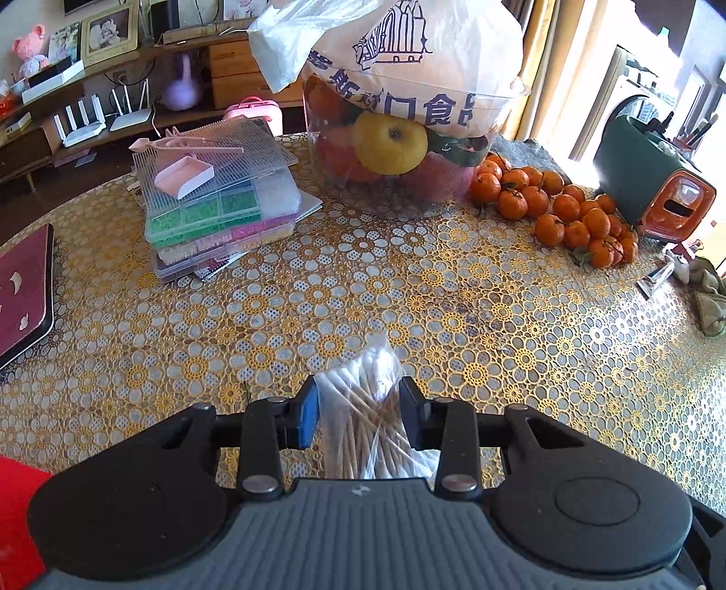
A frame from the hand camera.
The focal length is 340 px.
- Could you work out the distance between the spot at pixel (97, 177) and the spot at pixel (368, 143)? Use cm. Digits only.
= 152.4
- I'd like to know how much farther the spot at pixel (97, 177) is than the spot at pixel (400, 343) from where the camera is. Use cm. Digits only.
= 87.2
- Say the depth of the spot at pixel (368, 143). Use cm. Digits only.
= 27.0
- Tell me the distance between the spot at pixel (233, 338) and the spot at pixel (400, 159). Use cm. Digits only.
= 20.3
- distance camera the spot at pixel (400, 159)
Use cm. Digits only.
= 27.8
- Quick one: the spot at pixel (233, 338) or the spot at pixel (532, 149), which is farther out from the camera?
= spot at pixel (532, 149)
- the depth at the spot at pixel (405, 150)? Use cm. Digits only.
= 26.9
